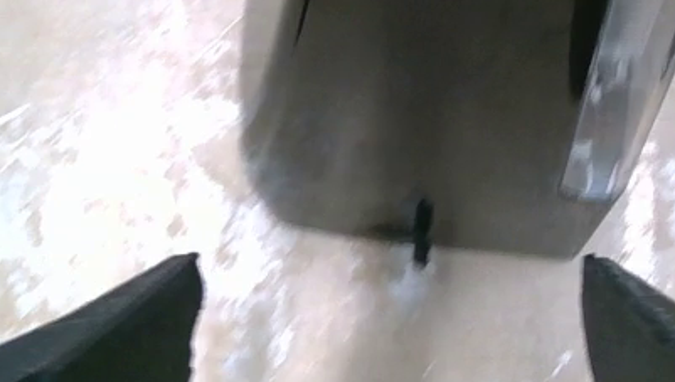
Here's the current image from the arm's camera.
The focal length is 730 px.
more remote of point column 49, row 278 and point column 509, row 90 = Point column 49, row 278.
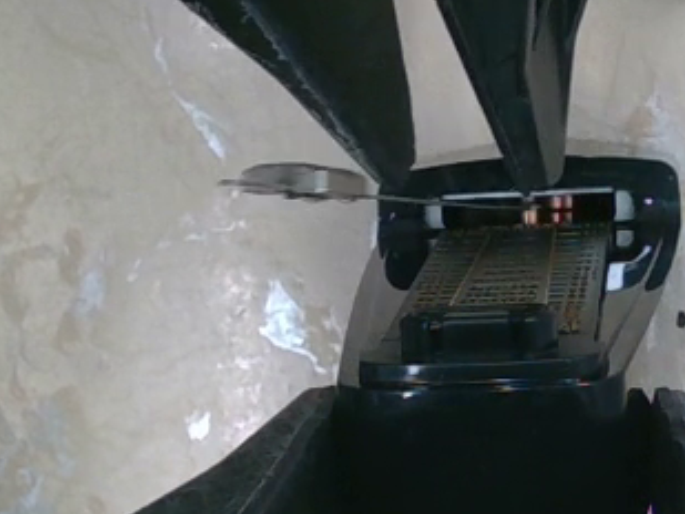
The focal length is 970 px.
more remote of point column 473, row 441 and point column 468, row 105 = Point column 468, row 105.
